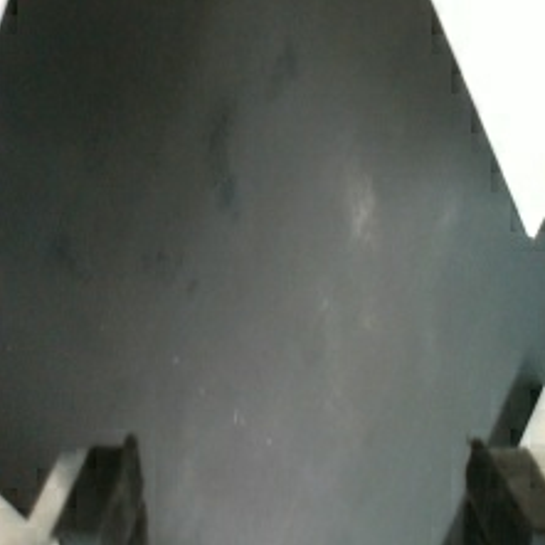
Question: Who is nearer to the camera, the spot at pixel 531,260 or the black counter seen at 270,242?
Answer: black counter seen at 270,242

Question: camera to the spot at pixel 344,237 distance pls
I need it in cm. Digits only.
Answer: 15.9

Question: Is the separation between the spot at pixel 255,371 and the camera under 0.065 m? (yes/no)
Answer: No

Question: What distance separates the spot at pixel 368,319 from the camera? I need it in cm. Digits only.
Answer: 16.8

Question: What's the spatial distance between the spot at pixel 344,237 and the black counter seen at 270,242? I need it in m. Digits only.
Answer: 0.032

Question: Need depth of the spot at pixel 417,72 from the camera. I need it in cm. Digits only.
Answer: 15.9

